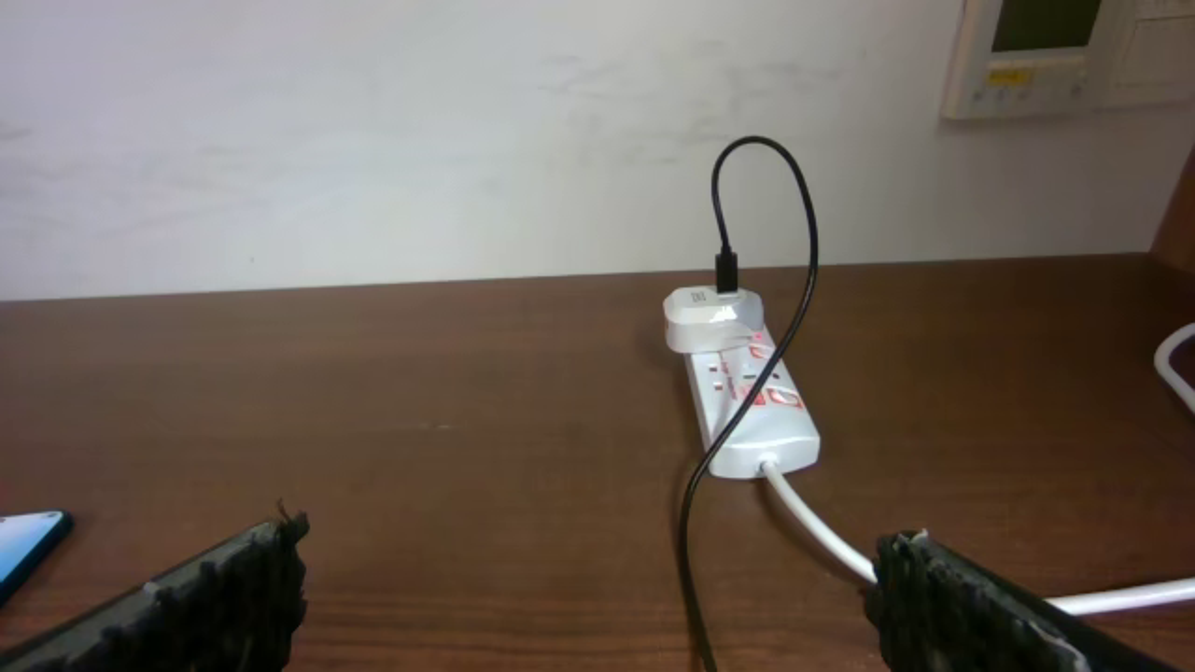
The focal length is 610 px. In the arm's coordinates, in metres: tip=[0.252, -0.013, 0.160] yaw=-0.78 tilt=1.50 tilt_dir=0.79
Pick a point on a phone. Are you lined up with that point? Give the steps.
Phone: pixel (30, 531)
Spot straight below the gripper: below the image
Offset right in the image ~ -0.324 m
Offset up in the image ~ 0.176 m
Image right, in the arm's axes = (cos(yaw), sin(yaw)) = (cos(-0.78), sin(-0.78)) = (0.711, -0.703)
Image up, in the arm's axes = (-sin(yaw), cos(yaw)) = (0.703, 0.711)
Move = offset right * image right + offset up * image up = -0.324 * (0.711, -0.703) + 0.176 * (0.703, 0.711) = (-0.107, 0.353) m
New position = tip + move = (0.252, -0.013) + (-0.107, 0.353) = (0.145, 0.340) m
Length of the move = sqrt((-0.107)**2 + 0.353**2) = 0.369 m
Lined up (within 0.02 m)? 0.369 >= 0.02, so no
